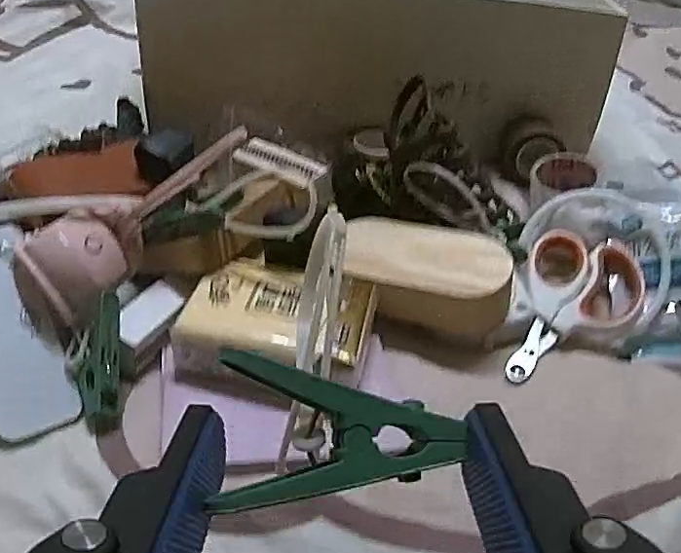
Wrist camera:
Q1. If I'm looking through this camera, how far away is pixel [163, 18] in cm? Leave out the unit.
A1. 29

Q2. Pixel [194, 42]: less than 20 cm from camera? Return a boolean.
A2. False

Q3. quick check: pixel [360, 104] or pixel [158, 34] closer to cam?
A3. pixel [158, 34]

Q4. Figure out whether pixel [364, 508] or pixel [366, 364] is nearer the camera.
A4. pixel [364, 508]

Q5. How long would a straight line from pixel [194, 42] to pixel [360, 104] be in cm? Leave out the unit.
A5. 10

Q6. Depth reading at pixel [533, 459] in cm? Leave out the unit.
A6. 21

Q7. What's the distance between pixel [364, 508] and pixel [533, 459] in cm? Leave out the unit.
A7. 7

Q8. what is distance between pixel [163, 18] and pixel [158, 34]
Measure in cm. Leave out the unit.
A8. 1

